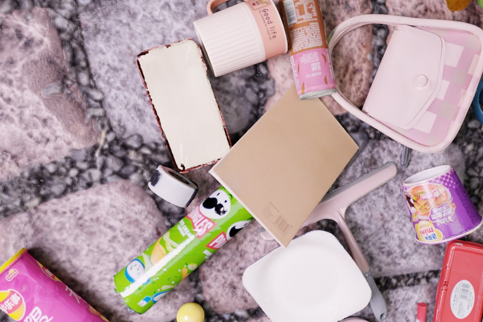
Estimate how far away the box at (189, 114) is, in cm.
57.6
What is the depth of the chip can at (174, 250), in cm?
60.2
